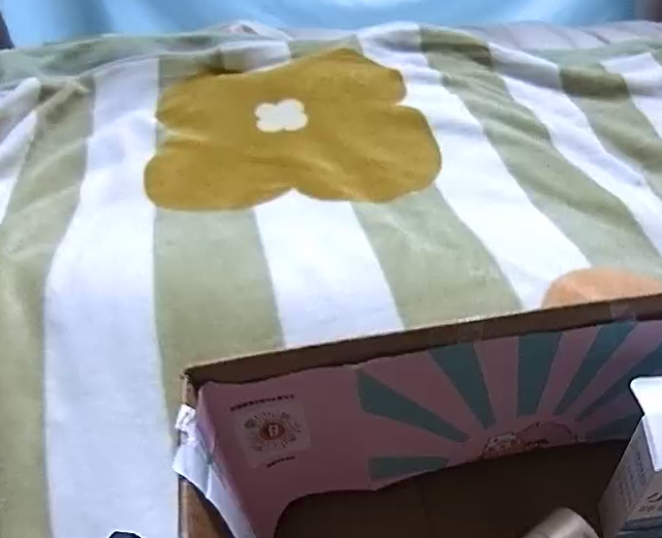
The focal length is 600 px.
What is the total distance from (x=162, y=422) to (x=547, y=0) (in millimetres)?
974

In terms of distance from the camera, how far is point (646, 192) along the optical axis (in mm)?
470

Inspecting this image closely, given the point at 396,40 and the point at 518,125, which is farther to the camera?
the point at 396,40

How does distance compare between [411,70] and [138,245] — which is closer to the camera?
[138,245]

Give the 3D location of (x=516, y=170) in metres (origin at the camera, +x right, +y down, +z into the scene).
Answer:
(0.148, -0.084, 0.467)

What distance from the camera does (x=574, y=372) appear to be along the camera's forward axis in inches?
9.46

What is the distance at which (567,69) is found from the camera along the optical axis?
608mm

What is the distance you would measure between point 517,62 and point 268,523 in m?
0.55

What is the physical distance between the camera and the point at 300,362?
0.722ft

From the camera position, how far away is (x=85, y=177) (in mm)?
485

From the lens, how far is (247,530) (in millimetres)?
214

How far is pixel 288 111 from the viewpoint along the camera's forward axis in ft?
1.72

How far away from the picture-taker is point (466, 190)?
1.470 feet

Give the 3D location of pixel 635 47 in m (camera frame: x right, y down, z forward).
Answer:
(0.376, -0.304, 0.665)

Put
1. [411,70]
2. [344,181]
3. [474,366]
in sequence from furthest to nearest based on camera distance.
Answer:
[411,70] → [344,181] → [474,366]

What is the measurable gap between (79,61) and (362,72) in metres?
0.32

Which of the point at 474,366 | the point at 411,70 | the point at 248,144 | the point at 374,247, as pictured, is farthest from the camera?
the point at 411,70

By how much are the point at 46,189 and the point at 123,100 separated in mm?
156

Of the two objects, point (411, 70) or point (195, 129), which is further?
point (411, 70)

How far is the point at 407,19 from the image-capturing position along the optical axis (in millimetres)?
955

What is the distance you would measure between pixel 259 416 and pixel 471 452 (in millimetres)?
104

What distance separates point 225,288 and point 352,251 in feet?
0.28

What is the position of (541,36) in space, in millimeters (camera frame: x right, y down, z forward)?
(273, -329, 740)
